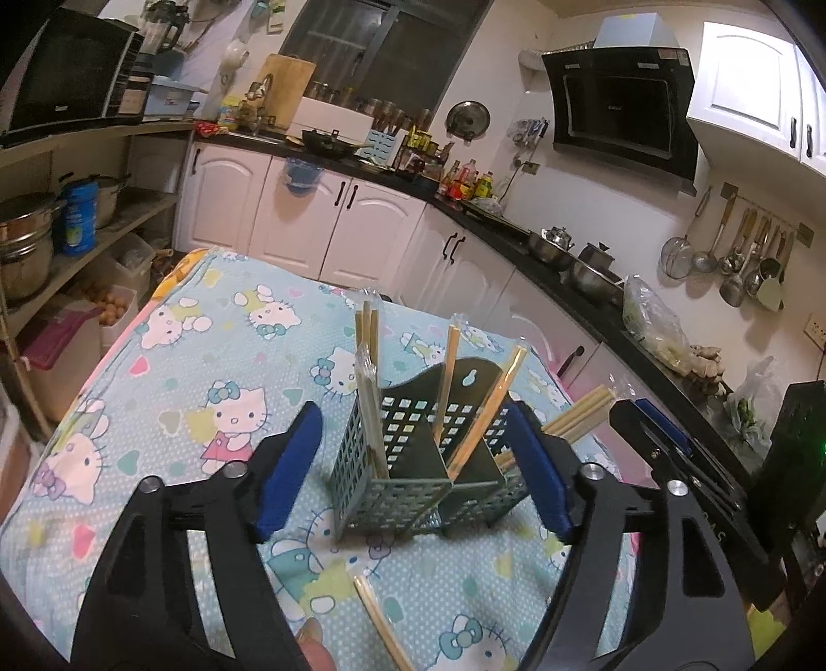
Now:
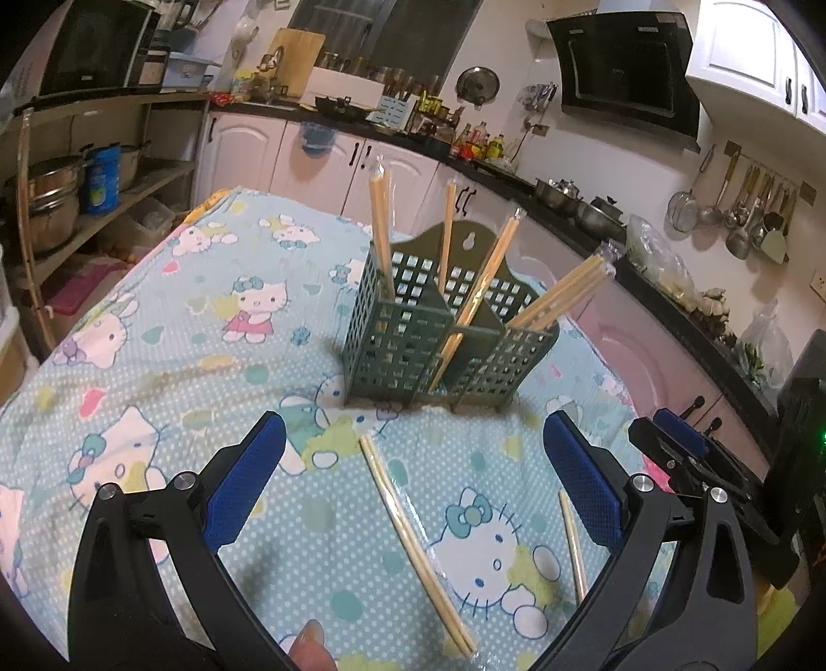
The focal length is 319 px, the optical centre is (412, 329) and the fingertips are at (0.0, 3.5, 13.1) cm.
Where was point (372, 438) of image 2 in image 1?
[366, 579]
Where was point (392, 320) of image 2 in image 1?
[385, 490]
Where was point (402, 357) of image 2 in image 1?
[395, 510]
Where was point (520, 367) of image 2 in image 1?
[516, 496]
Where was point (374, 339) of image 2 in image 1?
[365, 503]
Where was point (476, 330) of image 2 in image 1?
[473, 485]
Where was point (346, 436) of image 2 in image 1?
[340, 580]
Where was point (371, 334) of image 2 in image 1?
[362, 500]
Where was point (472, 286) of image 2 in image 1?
[469, 423]
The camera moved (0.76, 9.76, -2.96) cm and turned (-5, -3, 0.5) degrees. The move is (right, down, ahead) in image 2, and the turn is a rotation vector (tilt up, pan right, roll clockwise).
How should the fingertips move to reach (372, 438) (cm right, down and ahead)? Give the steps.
Same point in image 1: (366, 579)
Lens distortion: too large to triangulate
Estimated depth ≈ 24.6 cm
Right of the camera ≈ -3.3 cm
Down from the camera ≈ 8.8 cm
Offset = (right, down, depth) − fingertips = (-3.3, 8.8, 24.6) − (0.0, 3.5, 13.1) = (-3.3, 5.3, 11.5) cm
If I closed now, would that point be between the fingertips? no
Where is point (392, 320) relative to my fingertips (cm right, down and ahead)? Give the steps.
Same point in image 1: (385, 490)
Lens distortion: too large to triangulate
Estimated depth ≈ 23.1 cm
Right of the camera = (x − centre x) × depth / focal length = (392 − 412) × 23.1 / 319 = -1.4 cm
Down from the camera = (y − centre y) × depth / focal length = (320 − 329) × 23.1 / 319 = -0.7 cm
Offset = (right, down, depth) − fingertips = (-1.4, -0.7, 23.1) − (0.0, 3.5, 13.1) = (-1.4, -4.2, 10.0) cm
If I closed now, would that point be between the fingertips? no
